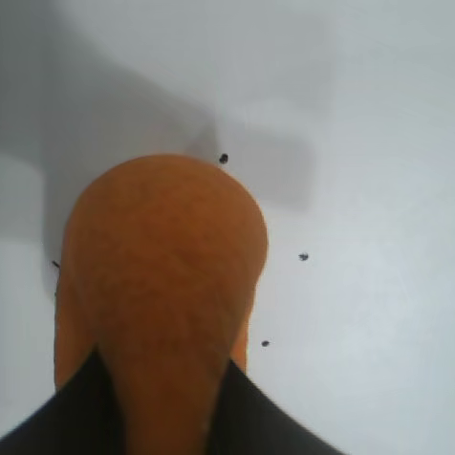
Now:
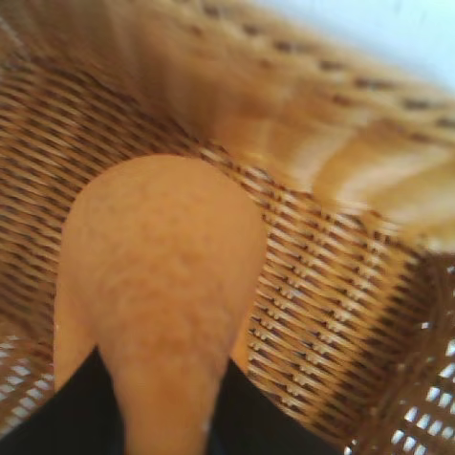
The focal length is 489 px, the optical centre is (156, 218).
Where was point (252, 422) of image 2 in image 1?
on the gripper
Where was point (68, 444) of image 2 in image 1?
on the gripper
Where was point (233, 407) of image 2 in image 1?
on the gripper
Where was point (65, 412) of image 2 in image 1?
on the gripper
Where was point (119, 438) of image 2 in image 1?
on the gripper
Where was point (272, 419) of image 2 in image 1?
on the gripper
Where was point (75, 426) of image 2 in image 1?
on the gripper
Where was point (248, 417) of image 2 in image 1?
on the gripper
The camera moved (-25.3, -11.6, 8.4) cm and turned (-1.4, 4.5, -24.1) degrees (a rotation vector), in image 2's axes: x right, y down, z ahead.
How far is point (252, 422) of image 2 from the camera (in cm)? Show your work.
Same point in image 1: it moves with the camera, so can't triangulate
Depth by eye: about 7.3 cm
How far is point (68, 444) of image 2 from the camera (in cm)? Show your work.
Same point in image 1: it moves with the camera, so can't triangulate
Depth by eye: about 6.6 cm
